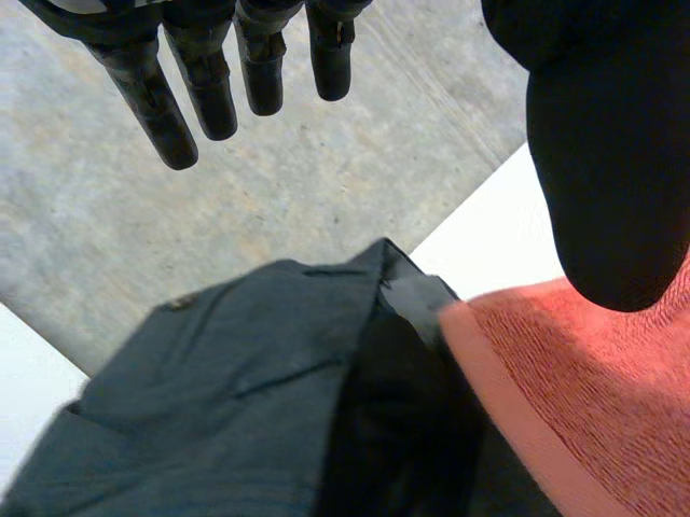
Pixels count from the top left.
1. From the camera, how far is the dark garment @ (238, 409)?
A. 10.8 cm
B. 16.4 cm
B
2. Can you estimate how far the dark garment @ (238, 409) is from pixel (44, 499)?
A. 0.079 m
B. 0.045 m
A
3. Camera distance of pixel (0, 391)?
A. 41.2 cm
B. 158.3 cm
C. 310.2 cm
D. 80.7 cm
A
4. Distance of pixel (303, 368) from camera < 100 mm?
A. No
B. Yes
A
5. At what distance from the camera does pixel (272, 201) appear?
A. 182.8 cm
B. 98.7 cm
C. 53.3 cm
C
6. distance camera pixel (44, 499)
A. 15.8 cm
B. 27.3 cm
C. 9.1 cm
A
